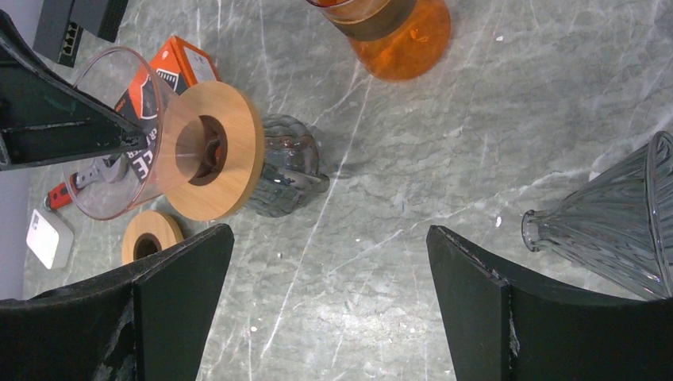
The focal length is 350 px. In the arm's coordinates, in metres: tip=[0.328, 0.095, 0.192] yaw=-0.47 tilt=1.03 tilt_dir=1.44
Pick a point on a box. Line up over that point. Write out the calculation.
Box: pixel (181, 63)
Where the gripper would land: (433, 222)
Error right in the image ~ -0.267 m
Error up in the image ~ 0.179 m
Image right, in the arm's axes = (cos(yaw), sin(yaw)) = (cos(-0.47), sin(-0.47)) = (0.892, -0.453)
Image up, in the arm's axes = (-sin(yaw), cos(yaw)) = (0.453, 0.892)
Move = error right * image right + error up * image up = -0.267 * (0.892, -0.453) + 0.179 * (0.453, 0.892) = (-0.157, 0.281) m
New position = tip + move = (0.328, 0.095) + (-0.157, 0.281) = (0.171, 0.376) m
Distance to move = sqrt((-0.157)**2 + 0.281**2) = 0.322 m
Lined up before moving (within 0.02 m)? 0.322 >= 0.02, so no
